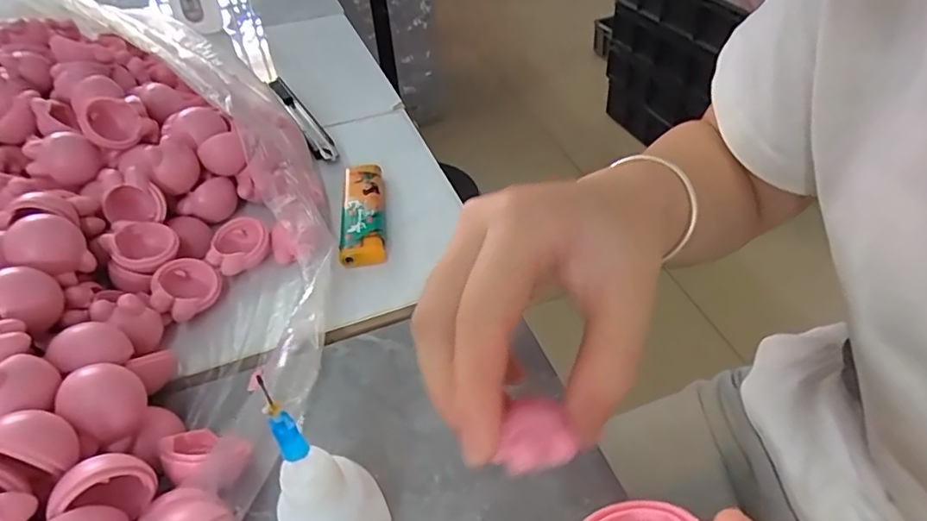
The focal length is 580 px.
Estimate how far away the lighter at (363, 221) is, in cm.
32.2
